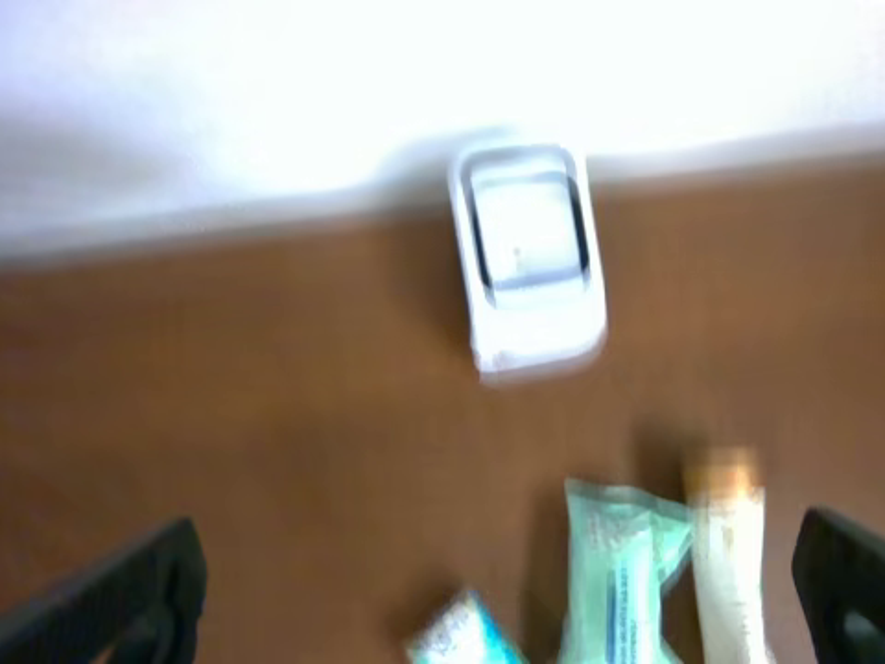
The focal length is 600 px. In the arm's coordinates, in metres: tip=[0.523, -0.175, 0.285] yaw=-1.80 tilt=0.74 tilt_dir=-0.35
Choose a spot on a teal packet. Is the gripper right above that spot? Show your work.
Teal packet: at (631, 526)
Where the gripper would land: (447, 513)
Gap right in the image ≈ 0.106 m
Gap up in the image ≈ -0.005 m
Image right, in the arm's axes = (cos(yaw), sin(yaw)) = (cos(-1.80), sin(-1.80)) = (-0.227, -0.974)
Image up, in the arm's axes = (-sin(yaw), cos(yaw)) = (0.974, -0.227)
Move = gap right × image right + gap up × image up = 0.106 × (-0.227, -0.974) + (-0.005) × (0.974, -0.227) = (-0.029, -0.102) m
Target = tip + move = (0.523, -0.175) + (-0.029, -0.102) = (0.494, -0.277) m
Length of the move = √((-0.029)² + (-0.102)²) = 0.106 m
Lined up (within 0.02 m)? 0.106 ≥ 0.02, so no
